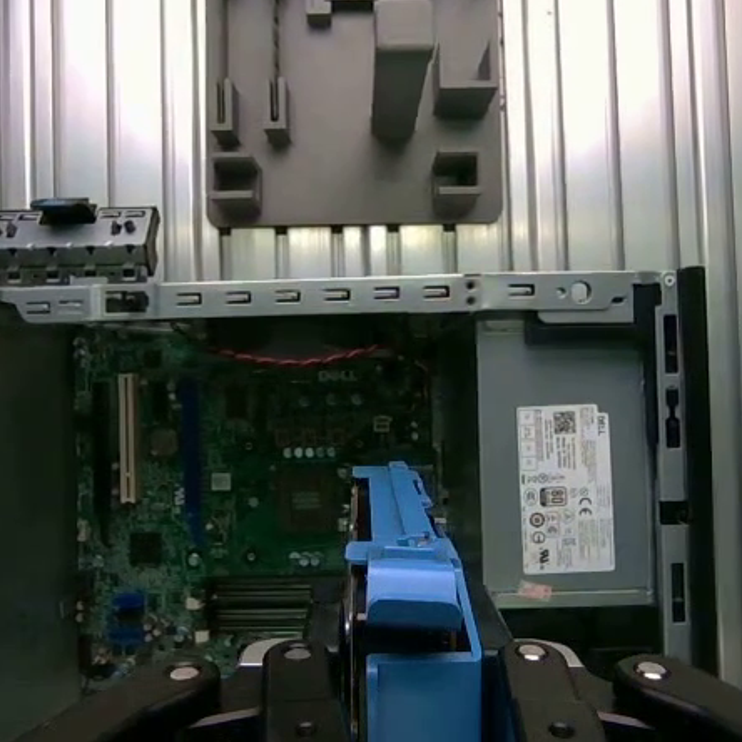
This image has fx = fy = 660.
Along whichever side is longest, how long is the white sticker at (x=565, y=462)? A rough figure will do. Answer in a sentence.
End to end, the white sticker at (x=565, y=462) spans about 8cm.

Estimate how far from the lens the white sticker at (x=565, y=462) is. A rough figure will do. Answer in a sentence.
The depth of the white sticker at (x=565, y=462) is 31cm.

Could you work out the distance between the motherboard at (x=264, y=462) and the white sticker at (x=565, y=462)? A rough figure will do. Answer in a sentence.
As the crow flies, the motherboard at (x=264, y=462) to the white sticker at (x=565, y=462) is 22cm.

